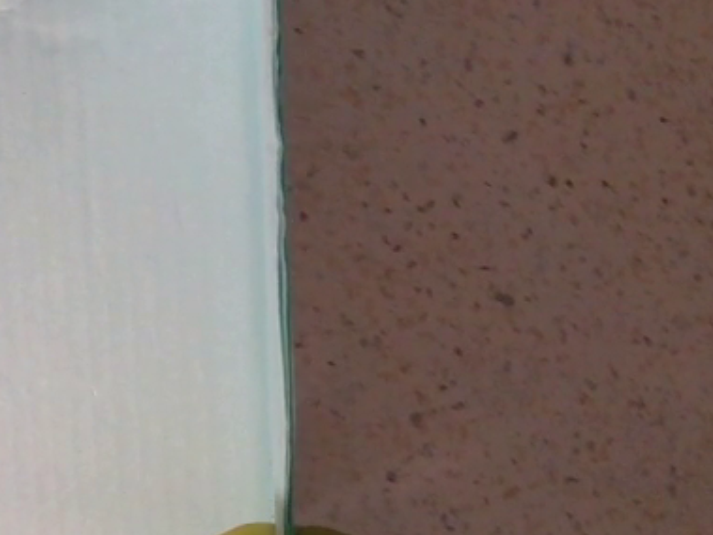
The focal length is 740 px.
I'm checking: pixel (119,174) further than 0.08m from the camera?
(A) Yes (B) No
(A)
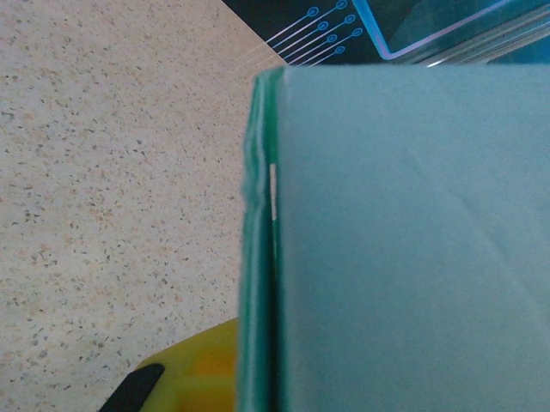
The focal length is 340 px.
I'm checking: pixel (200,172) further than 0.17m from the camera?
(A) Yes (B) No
(A)
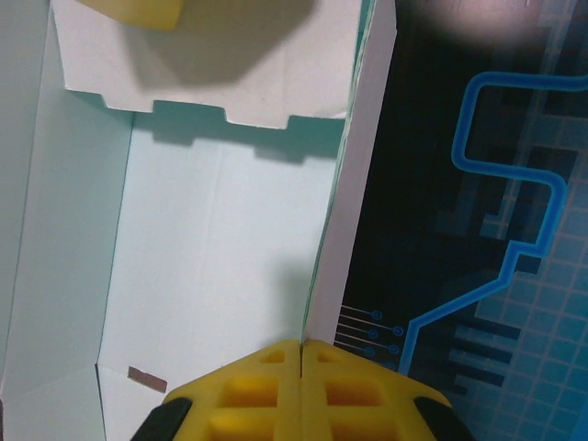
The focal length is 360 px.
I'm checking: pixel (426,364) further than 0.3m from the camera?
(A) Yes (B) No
(A)
